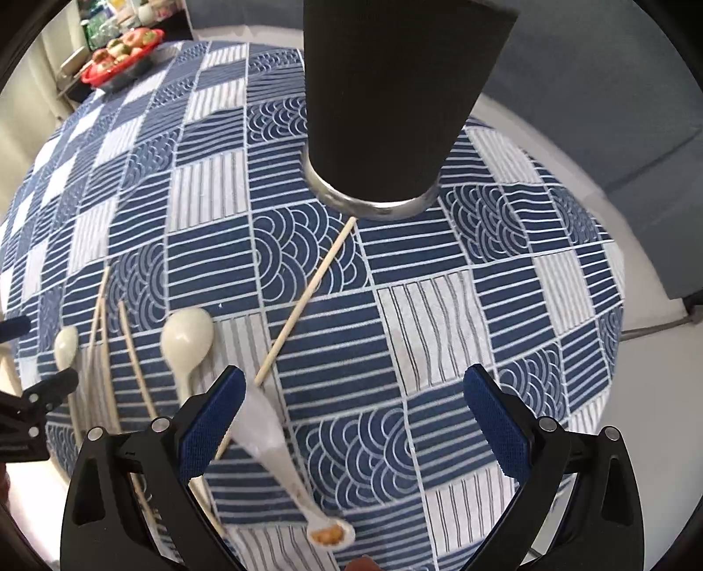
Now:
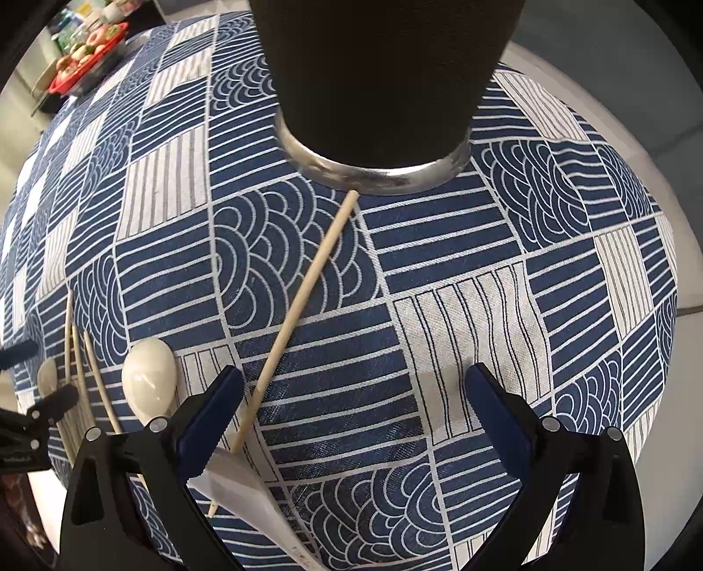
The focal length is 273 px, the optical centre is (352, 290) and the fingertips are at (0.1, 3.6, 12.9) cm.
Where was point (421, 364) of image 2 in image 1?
[394, 332]
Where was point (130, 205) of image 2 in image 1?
[177, 204]
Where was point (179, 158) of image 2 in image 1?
[223, 173]
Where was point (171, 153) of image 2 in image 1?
[214, 167]
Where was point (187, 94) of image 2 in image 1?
[227, 119]
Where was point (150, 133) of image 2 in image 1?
[194, 147]
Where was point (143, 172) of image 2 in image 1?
[188, 178]
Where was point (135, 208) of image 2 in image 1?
[182, 207]
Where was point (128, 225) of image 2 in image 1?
[177, 220]
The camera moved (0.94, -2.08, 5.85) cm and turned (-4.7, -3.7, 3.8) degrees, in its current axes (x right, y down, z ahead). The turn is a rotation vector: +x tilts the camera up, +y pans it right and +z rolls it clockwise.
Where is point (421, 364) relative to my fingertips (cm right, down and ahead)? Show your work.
In image 1: (394, 332)
Lens distortion: small
Without the rotation = (394, 332) rotated by (4.7, 3.7, -3.8) degrees = (414, 306)
Parallax in y = 306 - 364 = -58 px
Pixels from centre = 306 - 290 = 16 px
Depth = (focal length * move down - pixels from centre * move ahead) / parallax = (273 * (-2.08) - 16 * 5.85) / (-58) = (-567.84 - 93.6) / (-58) = -661.44 / (-58) = 11.4 cm
Right of the camera ~ 3.0 cm
Down from the camera ~ 3.3 cm
Offset = (right, down, depth) - fingertips = (3.0, 3.3, 11.4) - (0.1, 3.6, 12.9) = (2.9, -0.3, -1.5) cm
Is that point where the fingertips would close? maybe
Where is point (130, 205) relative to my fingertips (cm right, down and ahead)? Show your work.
In image 1: (177, 204)
Lens distortion: too large to triangulate
Estimated depth ~ 13.6 cm
Right of the camera ~ -15.5 cm
Down from the camera ~ -5.9 cm
Offset = (right, down, depth) - fingertips = (-15.5, -5.9, 13.6) - (0.1, 3.6, 12.9) = (-15.6, -9.5, 0.7) cm
Is that point where the fingertips would close? no
